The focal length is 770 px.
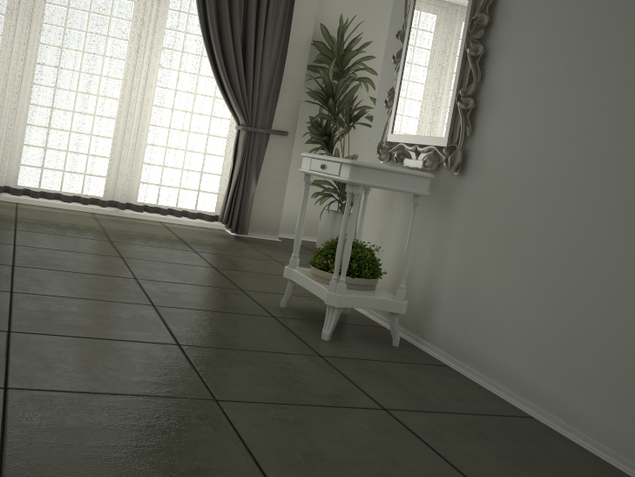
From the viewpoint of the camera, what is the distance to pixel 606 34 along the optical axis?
108 inches

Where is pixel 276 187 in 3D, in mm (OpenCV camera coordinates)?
(-365, -451, 6823)

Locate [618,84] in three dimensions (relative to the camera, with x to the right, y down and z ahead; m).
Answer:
(1.04, -0.53, 2.66)

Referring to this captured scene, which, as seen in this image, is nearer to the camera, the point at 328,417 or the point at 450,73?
the point at 328,417

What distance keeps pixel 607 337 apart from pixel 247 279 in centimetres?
245

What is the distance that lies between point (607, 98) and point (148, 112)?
4354 mm

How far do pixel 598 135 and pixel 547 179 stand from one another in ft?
0.96

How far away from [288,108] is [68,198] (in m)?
2.04

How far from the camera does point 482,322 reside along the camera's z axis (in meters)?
3.25

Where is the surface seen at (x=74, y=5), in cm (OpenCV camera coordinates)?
(-192, -183, 587)

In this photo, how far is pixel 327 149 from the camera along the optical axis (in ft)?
22.1

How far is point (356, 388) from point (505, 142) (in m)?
1.21

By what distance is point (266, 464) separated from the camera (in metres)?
2.00

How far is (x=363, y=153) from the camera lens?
740 cm

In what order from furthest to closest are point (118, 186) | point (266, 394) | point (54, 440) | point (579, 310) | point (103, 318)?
point (118, 186) > point (103, 318) > point (579, 310) > point (266, 394) > point (54, 440)

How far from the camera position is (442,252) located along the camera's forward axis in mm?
3586

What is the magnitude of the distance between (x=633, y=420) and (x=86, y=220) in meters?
4.55

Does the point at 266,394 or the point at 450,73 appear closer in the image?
the point at 266,394

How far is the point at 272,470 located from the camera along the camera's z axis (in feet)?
6.45

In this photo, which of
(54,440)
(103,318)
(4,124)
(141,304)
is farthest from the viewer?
(4,124)

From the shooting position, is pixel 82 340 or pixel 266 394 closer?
pixel 266 394

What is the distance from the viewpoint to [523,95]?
10.3 ft

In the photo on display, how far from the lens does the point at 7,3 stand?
5748 mm
